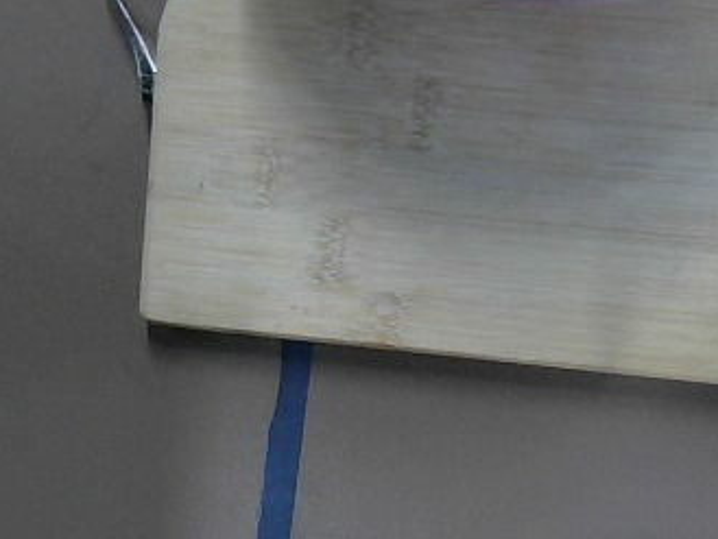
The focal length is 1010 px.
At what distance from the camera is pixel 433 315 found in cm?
27.6

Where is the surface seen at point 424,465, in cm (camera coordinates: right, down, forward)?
(1.9, 5.7, 29.1)

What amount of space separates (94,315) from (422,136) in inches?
4.17

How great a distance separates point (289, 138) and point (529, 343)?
0.085 meters

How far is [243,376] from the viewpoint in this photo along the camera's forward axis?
0.951ft

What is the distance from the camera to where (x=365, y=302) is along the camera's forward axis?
0.276m

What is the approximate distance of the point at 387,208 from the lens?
275 mm

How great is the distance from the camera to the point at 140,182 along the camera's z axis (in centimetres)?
28.7

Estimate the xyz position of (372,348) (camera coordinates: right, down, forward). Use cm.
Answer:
(0.4, 2.2, 27.8)

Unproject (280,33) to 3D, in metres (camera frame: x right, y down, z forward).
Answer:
(-0.021, -0.062, 0.272)

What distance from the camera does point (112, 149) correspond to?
287mm

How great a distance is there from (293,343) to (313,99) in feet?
0.225

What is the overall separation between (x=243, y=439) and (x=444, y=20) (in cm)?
12.8

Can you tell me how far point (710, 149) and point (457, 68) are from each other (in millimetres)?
70

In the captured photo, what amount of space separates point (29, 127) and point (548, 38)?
145 mm

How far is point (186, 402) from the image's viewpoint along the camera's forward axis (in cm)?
29.0

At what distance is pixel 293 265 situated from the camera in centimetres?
27.5

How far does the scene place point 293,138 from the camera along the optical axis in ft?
0.898
